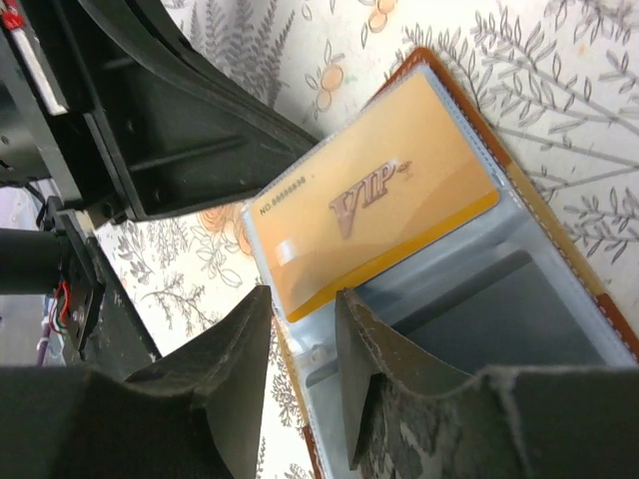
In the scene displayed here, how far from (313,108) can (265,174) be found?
42mm

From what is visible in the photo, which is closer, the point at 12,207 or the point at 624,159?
the point at 624,159

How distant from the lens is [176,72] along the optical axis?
15.8 cm

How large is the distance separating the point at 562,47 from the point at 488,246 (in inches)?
2.39

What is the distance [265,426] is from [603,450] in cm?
19.0

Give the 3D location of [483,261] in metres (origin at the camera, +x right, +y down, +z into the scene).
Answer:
(0.047, 0.006, 0.125)

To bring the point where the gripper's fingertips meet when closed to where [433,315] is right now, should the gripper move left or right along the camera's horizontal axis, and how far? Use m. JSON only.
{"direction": "right", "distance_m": 0.040}

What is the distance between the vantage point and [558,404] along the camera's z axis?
0.106 ft

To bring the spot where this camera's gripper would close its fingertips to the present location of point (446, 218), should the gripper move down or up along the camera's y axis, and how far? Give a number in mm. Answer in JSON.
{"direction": "up", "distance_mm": 26}

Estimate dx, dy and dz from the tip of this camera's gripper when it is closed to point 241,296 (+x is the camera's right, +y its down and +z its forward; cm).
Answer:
(-3.5, 1.0, 7.3)

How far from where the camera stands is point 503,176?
12.6 cm

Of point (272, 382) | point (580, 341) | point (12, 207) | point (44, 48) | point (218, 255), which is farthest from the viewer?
point (12, 207)

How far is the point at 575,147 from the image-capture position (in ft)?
0.396

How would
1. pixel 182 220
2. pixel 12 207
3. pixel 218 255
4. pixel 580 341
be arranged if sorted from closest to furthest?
pixel 580 341 → pixel 218 255 → pixel 182 220 → pixel 12 207

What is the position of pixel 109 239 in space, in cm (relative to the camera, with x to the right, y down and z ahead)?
(-17.9, 0.0, 35.9)

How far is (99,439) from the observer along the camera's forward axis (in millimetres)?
35

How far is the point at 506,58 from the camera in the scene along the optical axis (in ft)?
0.445

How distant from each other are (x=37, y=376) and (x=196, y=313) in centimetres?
22.7

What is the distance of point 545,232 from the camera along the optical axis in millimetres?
120

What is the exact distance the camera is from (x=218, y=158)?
176 millimetres

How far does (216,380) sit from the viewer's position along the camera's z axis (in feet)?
0.227

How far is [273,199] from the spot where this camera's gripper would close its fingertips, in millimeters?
43

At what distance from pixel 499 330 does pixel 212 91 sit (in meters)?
0.127

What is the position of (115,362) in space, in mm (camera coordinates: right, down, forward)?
(-159, 96, 327)

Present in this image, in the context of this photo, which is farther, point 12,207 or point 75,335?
point 12,207

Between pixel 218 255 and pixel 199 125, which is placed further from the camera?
pixel 218 255

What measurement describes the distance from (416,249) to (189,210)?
0.097 metres
